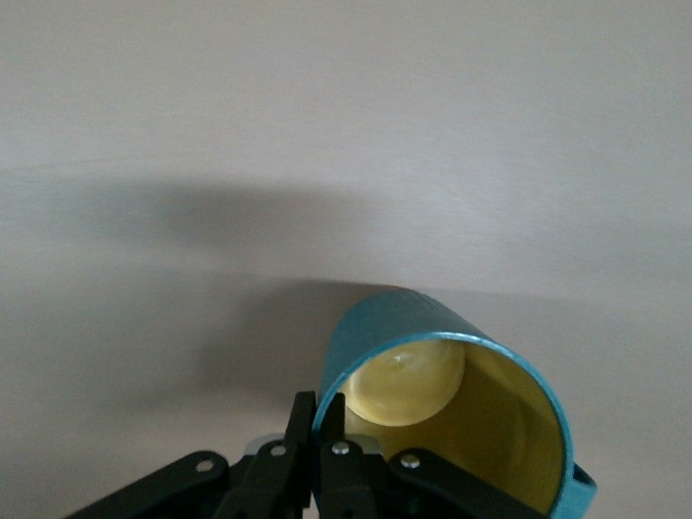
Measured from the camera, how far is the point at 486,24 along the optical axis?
0.693 ft

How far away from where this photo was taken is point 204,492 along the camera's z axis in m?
0.103

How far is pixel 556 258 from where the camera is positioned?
227mm

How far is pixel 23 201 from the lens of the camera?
0.712 ft

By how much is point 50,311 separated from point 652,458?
352mm

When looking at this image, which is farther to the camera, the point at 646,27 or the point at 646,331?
the point at 646,331

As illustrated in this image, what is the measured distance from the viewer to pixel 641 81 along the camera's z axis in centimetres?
21.6

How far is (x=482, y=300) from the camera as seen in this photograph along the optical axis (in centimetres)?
22.9

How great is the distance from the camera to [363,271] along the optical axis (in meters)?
0.226

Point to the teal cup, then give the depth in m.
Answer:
[454, 400], 0.208 m

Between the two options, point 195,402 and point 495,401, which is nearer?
point 495,401

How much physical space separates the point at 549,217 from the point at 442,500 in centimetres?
17.4

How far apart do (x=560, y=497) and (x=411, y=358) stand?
0.299ft

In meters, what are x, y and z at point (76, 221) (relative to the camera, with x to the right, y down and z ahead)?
(-0.144, -0.021, 0.219)

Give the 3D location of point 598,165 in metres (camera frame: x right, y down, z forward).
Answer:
(0.133, -0.051, 0.221)

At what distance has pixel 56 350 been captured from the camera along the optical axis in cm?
22.7

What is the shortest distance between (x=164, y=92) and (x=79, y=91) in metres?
0.043

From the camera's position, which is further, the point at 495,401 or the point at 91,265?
the point at 91,265
